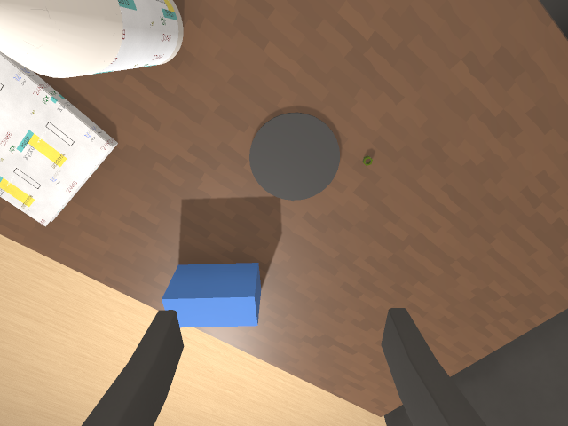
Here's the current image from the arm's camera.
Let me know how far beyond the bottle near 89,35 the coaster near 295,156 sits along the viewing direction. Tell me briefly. Estimated 18.3 cm.
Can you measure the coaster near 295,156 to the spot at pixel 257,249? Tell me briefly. That's roughly 14.1 cm.
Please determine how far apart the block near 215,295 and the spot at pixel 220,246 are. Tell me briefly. Somewhere around 6.8 cm.
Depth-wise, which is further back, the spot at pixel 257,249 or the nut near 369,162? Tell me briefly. The spot at pixel 257,249 is further away.
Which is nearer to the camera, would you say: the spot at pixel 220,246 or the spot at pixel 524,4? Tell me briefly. The spot at pixel 524,4 is closest.
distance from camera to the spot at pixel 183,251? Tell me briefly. Roughly 41.0 cm.
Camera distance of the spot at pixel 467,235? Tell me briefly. Its depth is about 39.7 cm.
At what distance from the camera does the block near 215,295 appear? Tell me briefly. The block near 215,295 sits about 36.7 cm away.
